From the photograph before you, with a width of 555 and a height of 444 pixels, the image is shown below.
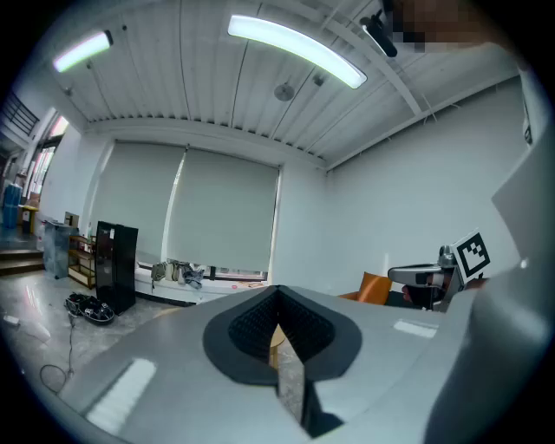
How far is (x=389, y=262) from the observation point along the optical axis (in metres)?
1.358

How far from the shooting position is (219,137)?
5.971ft

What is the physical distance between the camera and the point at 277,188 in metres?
2.365

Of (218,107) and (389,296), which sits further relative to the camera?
(218,107)

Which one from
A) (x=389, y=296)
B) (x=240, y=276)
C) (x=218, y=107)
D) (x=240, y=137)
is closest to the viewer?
(x=389, y=296)

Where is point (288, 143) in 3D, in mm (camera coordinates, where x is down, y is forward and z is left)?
(-1457, 2231, -217)

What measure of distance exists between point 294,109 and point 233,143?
3.657 feet

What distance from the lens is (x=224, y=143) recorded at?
1.955m

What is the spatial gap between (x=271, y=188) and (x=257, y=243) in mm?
1016

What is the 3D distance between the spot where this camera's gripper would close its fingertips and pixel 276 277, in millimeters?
2089

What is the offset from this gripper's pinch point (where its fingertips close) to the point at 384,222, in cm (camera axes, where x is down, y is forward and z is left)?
(-3.5, 140.7, -149.3)

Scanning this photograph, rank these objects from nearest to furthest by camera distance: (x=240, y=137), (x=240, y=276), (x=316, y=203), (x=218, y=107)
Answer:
(x=218, y=107) → (x=240, y=137) → (x=240, y=276) → (x=316, y=203)

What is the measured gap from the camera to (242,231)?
209.2 cm

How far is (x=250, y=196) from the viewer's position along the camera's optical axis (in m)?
2.196

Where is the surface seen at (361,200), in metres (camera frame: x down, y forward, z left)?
(-0.333, 1.905, -1.378)

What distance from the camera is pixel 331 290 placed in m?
2.096

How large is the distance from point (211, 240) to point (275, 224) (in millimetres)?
1086

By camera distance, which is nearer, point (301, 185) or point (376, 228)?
point (376, 228)

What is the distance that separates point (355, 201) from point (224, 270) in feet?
8.402

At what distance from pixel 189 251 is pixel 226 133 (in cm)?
198.8

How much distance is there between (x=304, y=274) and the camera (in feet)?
7.196

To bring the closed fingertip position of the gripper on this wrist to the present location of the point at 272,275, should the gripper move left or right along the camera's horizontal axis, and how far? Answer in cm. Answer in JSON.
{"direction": "left", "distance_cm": 7.3}

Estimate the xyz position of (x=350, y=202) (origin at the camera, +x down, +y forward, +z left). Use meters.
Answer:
(-0.323, 2.075, -1.282)

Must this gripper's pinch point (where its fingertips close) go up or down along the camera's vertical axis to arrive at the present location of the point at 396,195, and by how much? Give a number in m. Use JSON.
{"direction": "up", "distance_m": 0.399}

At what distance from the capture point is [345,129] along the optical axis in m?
1.672

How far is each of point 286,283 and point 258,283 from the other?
0.467 m

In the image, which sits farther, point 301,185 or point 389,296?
point 301,185
